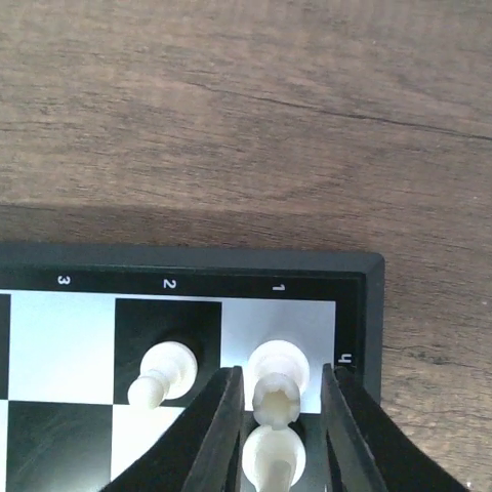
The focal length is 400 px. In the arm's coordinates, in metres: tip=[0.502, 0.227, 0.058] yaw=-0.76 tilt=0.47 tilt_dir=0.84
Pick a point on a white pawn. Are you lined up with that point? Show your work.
White pawn: at (168, 366)
Going straight down, the gripper lands at: (281, 390)
Error right in the image ≈ -0.032 m
Error up in the image ≈ 0.002 m
Image right, in the arm's axes = (cos(yaw), sin(yaw)) = (cos(-0.76), sin(-0.76)) = (0.725, -0.689)
Image up, in the arm's axes = (-sin(yaw), cos(yaw)) = (0.689, 0.725)
Move = error right · image right + error up · image up = -0.032 · (0.725, -0.689) + 0.002 · (0.689, 0.725) = (-0.022, 0.023) m
New position = tip + move = (0.502, 0.227) + (-0.022, 0.023) = (0.480, 0.250) m
Distance to move = √((-0.022)² + 0.023²) = 0.032 m
Lined up (within 0.02 m)? 0.032 ≥ 0.02, so no
